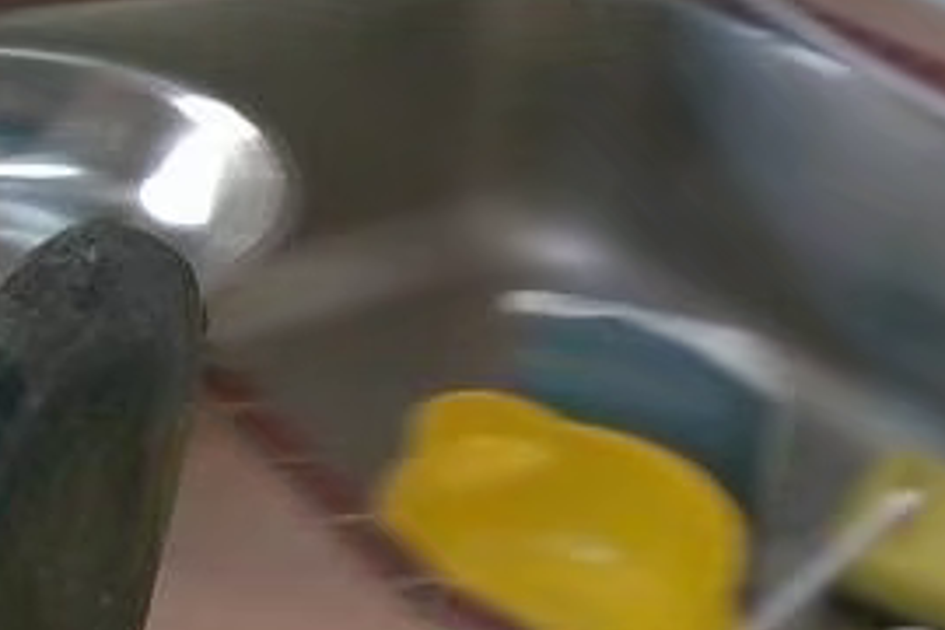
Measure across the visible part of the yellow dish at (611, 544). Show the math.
True size ≈ 10.9 cm
Edges: (401, 462), (737, 593)
Apparent size = √((737 - 401)² + (593 - 462)²) = 361 px
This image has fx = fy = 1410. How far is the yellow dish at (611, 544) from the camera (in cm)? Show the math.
Distance from the camera = focal length · true size / apparent size = 1410 · 10.9 / 361 = 42.6 cm
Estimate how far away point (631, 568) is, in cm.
42.5
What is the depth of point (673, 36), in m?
0.603
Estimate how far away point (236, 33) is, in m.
0.541
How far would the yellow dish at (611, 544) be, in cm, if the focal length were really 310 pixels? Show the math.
Distance from the camera = focal length · true size / apparent size = 310 · 10.9 / 361 = 9.4 cm
